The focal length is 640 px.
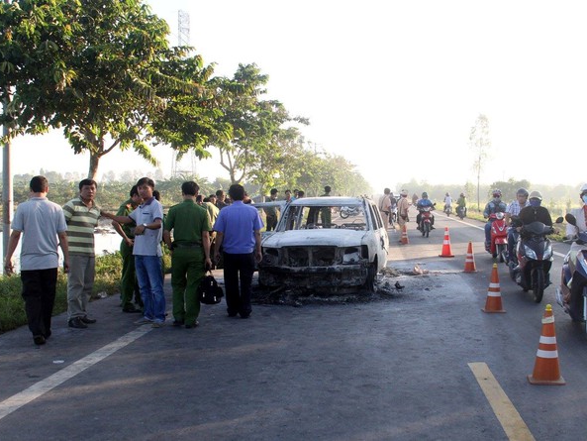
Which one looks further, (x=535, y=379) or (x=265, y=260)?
(x=265, y=260)

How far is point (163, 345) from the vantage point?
7.22m

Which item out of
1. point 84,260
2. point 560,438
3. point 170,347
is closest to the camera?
point 560,438

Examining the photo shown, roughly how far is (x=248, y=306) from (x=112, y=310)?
225 centimetres

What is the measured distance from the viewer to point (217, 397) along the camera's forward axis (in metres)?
5.21

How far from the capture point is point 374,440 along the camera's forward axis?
13.8 feet

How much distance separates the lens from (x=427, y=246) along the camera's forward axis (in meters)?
20.8

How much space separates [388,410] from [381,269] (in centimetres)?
752

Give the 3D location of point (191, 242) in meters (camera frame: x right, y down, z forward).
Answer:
(-1.32, 0.28, 8.25)

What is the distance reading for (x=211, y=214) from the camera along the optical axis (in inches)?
549

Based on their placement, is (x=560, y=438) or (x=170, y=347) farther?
(x=170, y=347)

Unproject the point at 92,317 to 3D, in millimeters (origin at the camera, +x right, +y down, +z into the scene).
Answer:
(-2847, 1375, 9056)

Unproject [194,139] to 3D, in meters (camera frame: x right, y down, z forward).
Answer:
(-2.14, -1.76, 13.81)

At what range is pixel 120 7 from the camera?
39.7ft

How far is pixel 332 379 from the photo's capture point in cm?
569

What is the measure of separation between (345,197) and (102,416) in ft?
26.8

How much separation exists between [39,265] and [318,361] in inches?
137

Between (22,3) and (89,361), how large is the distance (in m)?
7.04

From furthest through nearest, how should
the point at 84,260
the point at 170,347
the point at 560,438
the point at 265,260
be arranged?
the point at 265,260 > the point at 84,260 > the point at 170,347 > the point at 560,438

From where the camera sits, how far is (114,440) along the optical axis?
4.30m

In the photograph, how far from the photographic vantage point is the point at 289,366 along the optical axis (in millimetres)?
6184

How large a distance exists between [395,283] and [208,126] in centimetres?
526

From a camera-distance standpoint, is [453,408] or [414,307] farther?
[414,307]
